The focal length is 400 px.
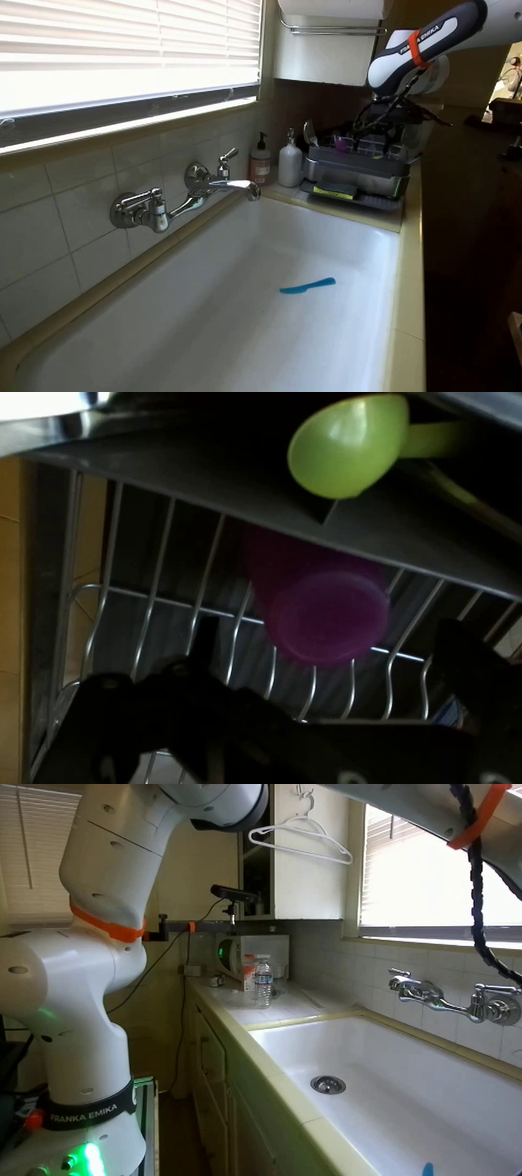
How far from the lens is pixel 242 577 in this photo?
0.876ft

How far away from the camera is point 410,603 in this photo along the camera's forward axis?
288 mm

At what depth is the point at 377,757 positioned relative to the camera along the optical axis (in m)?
0.09

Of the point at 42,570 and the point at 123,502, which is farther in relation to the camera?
the point at 123,502

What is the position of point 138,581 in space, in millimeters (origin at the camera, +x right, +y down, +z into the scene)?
(-82, -4, 263)

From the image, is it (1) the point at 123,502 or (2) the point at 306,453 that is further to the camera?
(1) the point at 123,502

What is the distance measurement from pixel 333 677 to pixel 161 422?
9.36 inches

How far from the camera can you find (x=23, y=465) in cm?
14.5

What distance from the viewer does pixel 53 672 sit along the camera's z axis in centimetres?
24.8

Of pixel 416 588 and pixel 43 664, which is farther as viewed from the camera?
pixel 416 588

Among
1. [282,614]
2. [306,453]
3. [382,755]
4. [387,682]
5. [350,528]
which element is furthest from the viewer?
[387,682]

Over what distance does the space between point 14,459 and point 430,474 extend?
0.815 feet

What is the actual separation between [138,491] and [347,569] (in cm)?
13.4

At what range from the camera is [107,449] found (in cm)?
12.6

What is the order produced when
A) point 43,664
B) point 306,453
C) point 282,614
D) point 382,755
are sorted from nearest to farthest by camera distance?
point 382,755 → point 306,453 → point 282,614 → point 43,664

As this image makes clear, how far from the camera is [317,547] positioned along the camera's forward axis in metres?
0.17

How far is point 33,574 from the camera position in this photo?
17.3 cm

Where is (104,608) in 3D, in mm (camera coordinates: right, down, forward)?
(-108, 14, 272)

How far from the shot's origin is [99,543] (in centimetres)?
24.7

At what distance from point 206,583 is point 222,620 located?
0.03 meters

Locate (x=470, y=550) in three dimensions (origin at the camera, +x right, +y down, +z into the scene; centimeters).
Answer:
(8.5, -1.5, 16.6)

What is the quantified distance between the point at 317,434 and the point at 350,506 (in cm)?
5.6

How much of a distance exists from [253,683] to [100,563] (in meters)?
0.15
